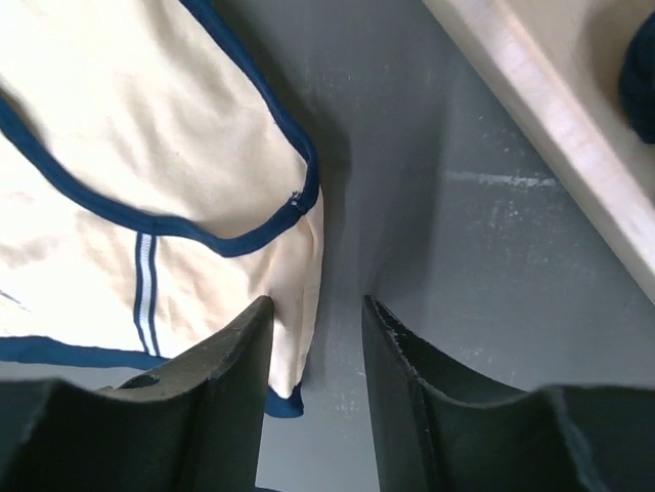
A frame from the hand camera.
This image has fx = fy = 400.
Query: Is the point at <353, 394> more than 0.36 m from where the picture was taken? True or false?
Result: false
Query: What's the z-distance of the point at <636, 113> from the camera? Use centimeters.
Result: 9.8 cm
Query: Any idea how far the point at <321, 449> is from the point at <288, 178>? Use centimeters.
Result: 13.6 cm
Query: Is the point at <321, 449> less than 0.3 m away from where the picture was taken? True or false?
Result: true
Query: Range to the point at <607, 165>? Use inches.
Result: 2.8 in
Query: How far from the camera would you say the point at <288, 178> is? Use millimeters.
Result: 132 mm
